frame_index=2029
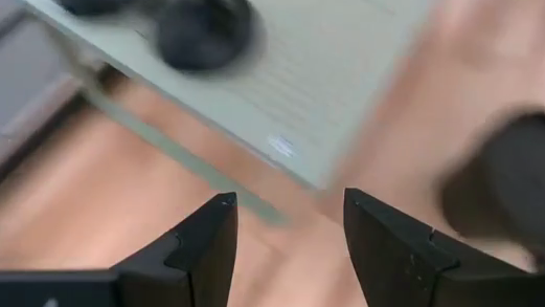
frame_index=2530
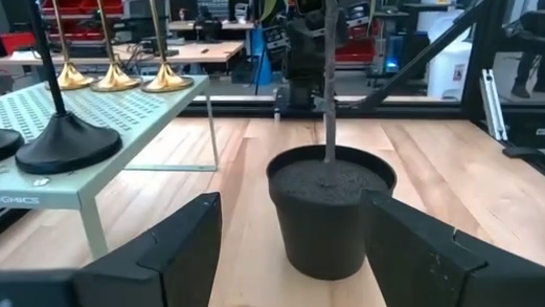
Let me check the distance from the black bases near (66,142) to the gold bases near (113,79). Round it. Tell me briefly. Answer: Best guess: 23 cm.
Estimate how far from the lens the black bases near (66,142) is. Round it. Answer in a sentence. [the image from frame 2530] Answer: I'd estimate 22 cm.
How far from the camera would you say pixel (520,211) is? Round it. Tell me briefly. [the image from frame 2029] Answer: Roughly 26 cm from the viewpoint.
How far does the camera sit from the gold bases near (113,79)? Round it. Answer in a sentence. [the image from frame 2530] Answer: It's 42 cm away.
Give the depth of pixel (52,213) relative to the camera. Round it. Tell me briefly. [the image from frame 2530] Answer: Close to 44 cm.
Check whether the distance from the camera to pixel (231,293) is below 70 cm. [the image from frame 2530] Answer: Yes
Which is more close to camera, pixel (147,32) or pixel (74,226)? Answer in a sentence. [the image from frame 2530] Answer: It's pixel (74,226).
